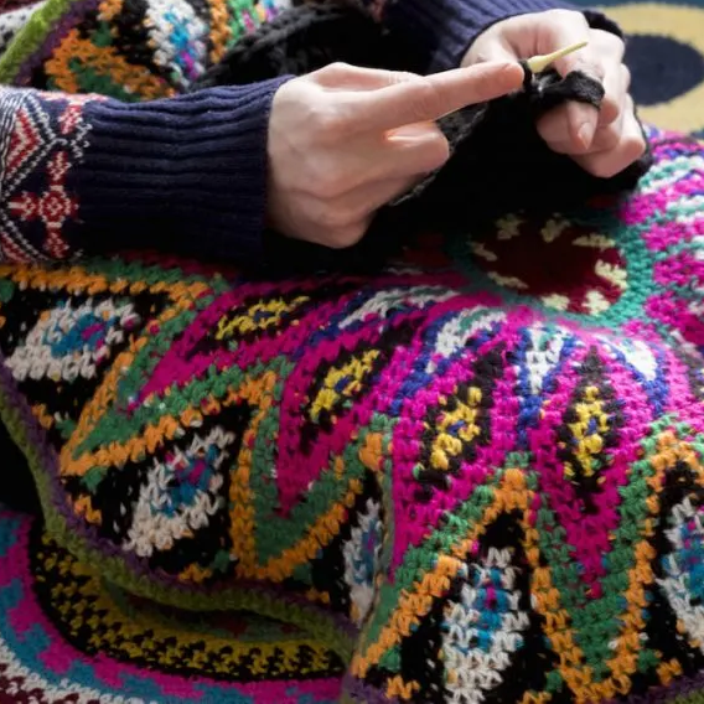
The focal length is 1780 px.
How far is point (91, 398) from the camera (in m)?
0.900
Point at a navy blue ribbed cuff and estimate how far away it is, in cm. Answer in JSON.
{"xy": [179, 174], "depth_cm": 89.6}
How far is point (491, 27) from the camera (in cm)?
99.5
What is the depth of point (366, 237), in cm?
90.6
